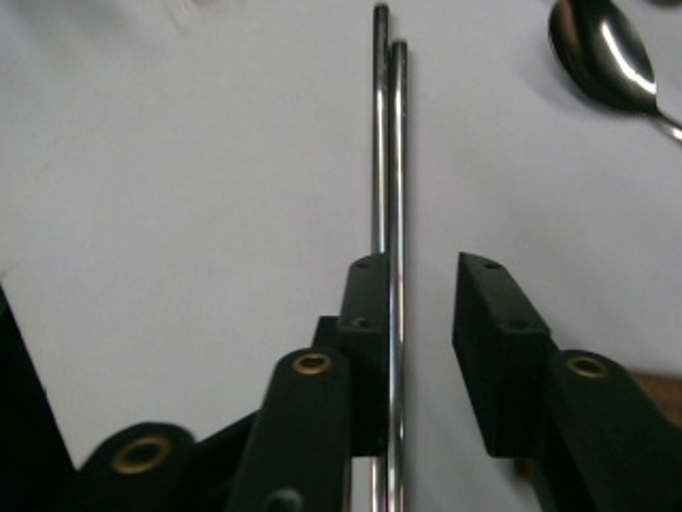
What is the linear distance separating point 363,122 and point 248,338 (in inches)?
3.54

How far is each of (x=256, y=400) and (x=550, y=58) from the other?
0.535ft

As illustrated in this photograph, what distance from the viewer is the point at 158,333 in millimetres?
158

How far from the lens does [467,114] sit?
16.9 centimetres

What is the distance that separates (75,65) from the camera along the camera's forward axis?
220mm

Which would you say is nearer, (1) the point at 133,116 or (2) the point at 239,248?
(2) the point at 239,248

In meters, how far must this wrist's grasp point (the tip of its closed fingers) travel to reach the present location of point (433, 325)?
0.035

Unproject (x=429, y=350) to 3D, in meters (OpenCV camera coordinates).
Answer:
(0.027, 0.029, 0.138)

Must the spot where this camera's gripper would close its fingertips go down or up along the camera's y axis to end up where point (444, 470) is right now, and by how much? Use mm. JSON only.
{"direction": "down", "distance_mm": 52}

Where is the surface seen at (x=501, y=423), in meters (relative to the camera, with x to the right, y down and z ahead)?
(0.026, 0.027, 0.073)

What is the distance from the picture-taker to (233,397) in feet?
0.475

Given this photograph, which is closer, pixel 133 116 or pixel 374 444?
pixel 374 444

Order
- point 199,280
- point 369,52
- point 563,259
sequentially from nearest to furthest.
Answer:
point 563,259, point 199,280, point 369,52

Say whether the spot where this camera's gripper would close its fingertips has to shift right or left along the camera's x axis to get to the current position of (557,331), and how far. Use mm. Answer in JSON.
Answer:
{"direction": "right", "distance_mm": 47}

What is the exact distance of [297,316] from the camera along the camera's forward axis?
0.495 ft

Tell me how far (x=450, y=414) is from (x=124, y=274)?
12.1cm

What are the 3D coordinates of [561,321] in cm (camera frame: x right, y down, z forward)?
(6.6, 1.9, 13.4)

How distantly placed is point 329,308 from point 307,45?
11.7cm

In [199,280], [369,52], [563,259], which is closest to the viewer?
[563,259]

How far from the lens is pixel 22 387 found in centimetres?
24.9

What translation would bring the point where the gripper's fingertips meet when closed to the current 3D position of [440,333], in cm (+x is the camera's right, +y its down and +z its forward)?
(1.3, 1.7, 2.8)

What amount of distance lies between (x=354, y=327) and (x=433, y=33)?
159 millimetres

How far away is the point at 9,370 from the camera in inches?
9.96

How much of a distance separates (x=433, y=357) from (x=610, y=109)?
0.110m

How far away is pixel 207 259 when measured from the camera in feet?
0.545

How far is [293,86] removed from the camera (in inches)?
7.50
